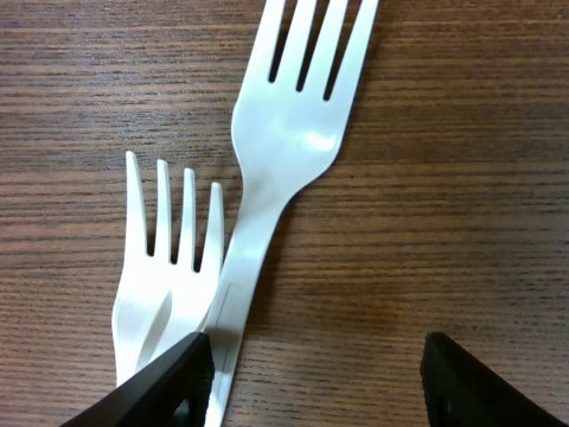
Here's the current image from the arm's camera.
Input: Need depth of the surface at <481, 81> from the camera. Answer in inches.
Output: about 3.6 inches
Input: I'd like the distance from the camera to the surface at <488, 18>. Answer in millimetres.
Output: about 90 millimetres
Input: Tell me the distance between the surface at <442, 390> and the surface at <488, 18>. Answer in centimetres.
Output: about 8.8 centimetres
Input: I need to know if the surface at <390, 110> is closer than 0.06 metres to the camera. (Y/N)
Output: N
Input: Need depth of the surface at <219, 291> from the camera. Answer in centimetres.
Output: about 10.7 centimetres
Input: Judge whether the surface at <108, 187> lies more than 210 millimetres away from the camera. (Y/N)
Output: N
